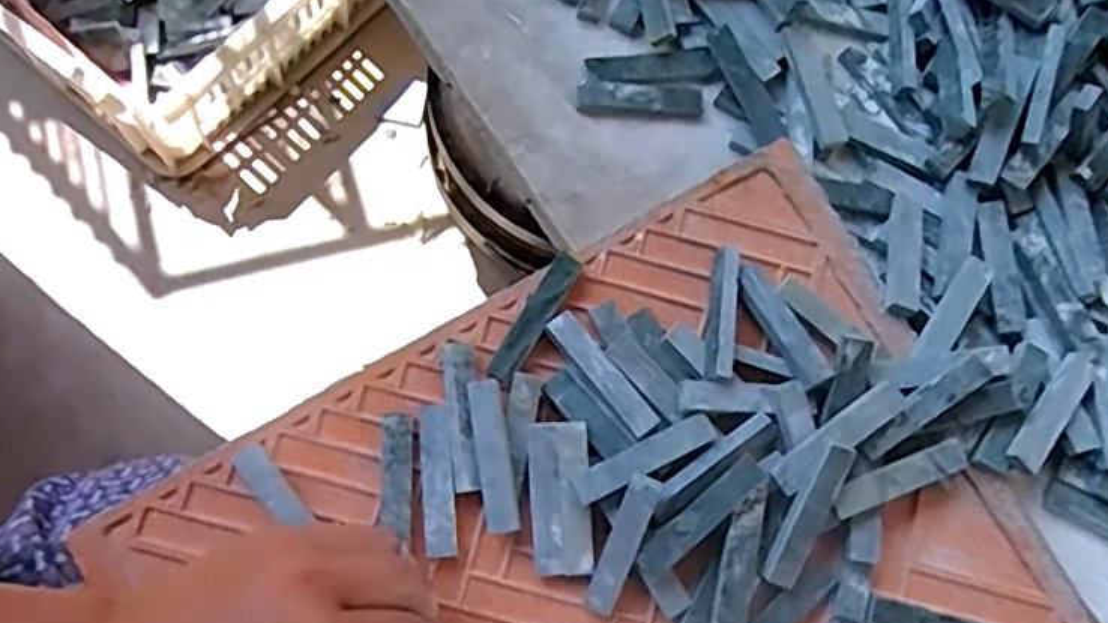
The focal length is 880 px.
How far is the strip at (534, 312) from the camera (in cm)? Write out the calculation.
Edges: (574, 258), (495, 378)
Physical size ≈ 6.4 cm
Apparent size = sqrt((574 - 495)^2 + (378 - 258)^2) = 144 px
Depth = focal length * physical size / apparent size = 880 * 6.4 / 144 = 39.1 cm
